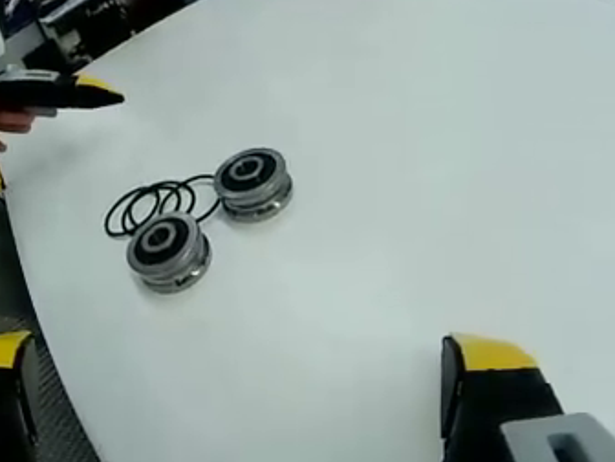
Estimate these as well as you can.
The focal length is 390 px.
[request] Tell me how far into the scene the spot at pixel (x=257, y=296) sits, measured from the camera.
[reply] I'd say 6.9 inches.
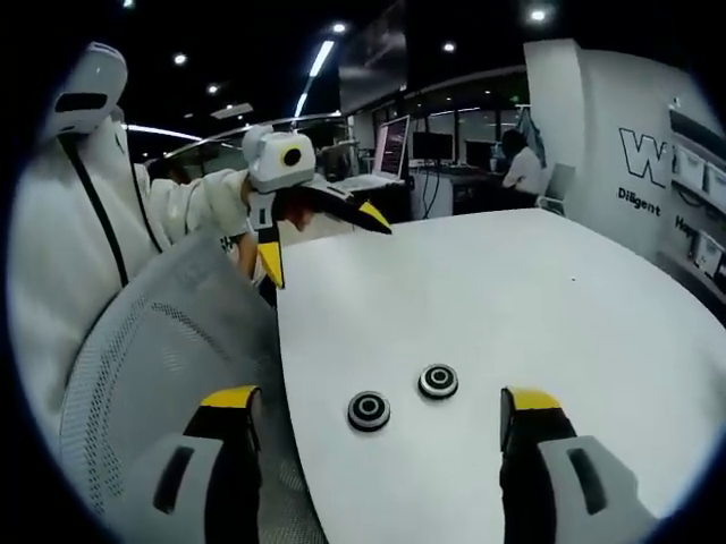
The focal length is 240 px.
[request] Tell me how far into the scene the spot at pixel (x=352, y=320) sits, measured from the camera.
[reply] I'd say 14.3 inches.
